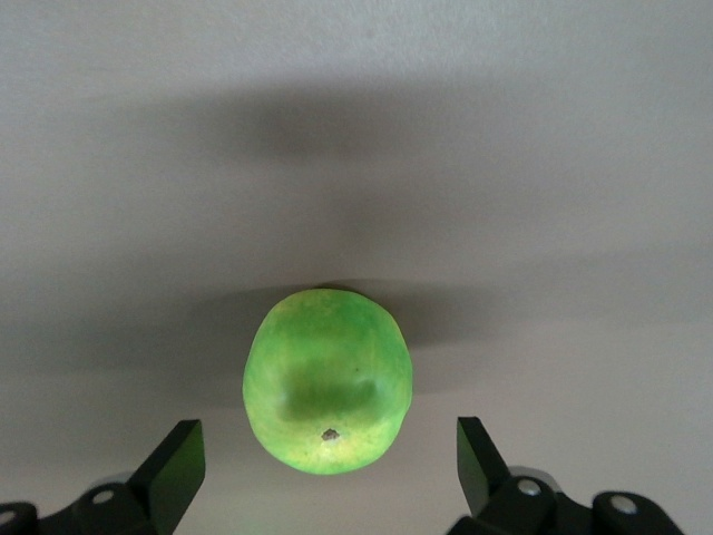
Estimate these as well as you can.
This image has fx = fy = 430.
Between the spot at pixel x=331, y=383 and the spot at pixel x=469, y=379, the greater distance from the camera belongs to the spot at pixel x=469, y=379.
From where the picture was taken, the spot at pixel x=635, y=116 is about 7.2 inches away.
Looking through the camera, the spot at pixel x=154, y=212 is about 8.2 inches away.
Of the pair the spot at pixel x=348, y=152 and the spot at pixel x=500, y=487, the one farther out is the spot at pixel x=348, y=152.
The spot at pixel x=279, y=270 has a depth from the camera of 8.7 inches.
